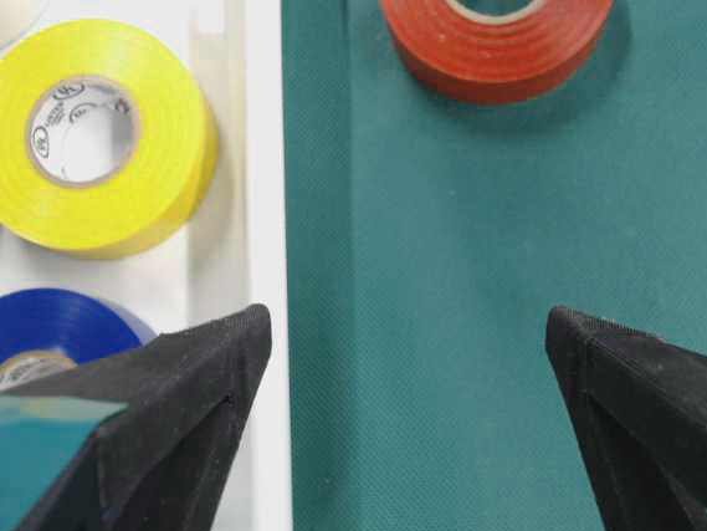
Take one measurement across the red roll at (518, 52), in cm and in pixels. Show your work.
Physical size ~ 5.9 cm
Edges: (400, 52), (590, 52)
Apparent size = 590 - 400 = 190 px
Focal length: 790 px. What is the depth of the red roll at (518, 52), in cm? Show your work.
Distance from the camera = focal length * physical size / apparent size = 790 * 5.9 / 190 = 24.5 cm
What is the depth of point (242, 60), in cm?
22.4
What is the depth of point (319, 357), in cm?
24.9
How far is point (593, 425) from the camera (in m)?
0.139
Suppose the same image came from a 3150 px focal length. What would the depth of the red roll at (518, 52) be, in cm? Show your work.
Distance from the camera = focal length * physical size / apparent size = 3150 * 5.9 / 190 = 97.8 cm
